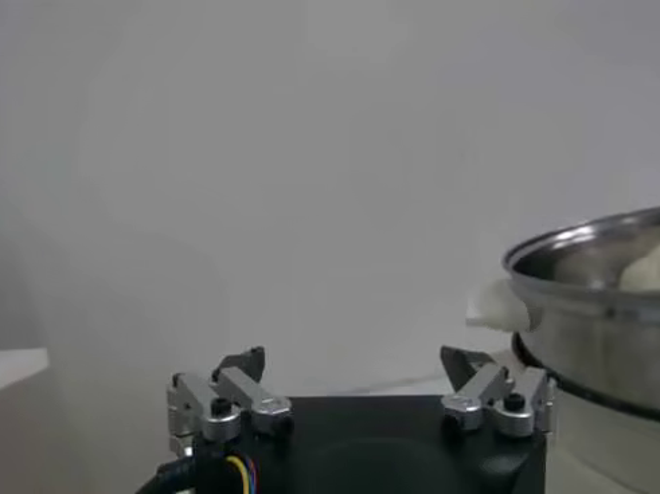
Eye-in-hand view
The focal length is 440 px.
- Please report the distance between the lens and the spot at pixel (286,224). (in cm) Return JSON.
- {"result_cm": 66.1}
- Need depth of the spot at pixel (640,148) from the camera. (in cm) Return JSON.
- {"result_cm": 60.3}
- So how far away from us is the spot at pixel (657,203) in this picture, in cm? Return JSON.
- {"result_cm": 61.3}
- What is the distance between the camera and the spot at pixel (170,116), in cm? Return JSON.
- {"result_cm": 65.3}
